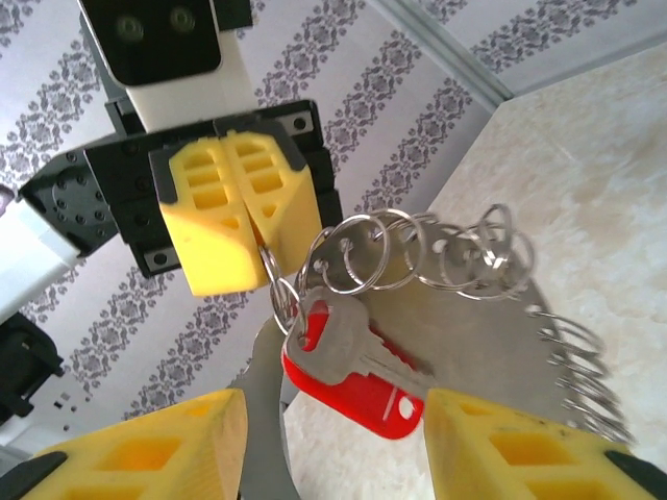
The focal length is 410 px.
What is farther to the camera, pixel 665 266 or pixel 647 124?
pixel 647 124

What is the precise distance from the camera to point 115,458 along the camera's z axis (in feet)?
0.22

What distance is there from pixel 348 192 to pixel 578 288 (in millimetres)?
485

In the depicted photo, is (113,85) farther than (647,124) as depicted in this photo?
No

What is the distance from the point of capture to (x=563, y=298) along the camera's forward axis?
36.1cm

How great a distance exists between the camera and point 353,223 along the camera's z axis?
14.8 cm

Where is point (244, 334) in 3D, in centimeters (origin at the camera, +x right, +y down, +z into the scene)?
(-16.9, 15.2, 77.4)

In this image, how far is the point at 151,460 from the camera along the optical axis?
7.2 centimetres

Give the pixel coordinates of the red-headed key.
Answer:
(354, 360)

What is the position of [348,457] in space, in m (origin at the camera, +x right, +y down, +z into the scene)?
(0.018, 0.247, 0.494)

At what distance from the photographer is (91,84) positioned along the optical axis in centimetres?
66.6

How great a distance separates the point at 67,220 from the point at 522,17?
0.66 meters

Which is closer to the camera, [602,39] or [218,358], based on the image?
[602,39]

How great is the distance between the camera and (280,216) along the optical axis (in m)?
0.12

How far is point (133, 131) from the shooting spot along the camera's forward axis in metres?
0.24

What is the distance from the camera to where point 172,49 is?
0.16 meters

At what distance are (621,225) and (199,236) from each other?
37.3 centimetres

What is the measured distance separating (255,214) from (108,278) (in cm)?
70.1
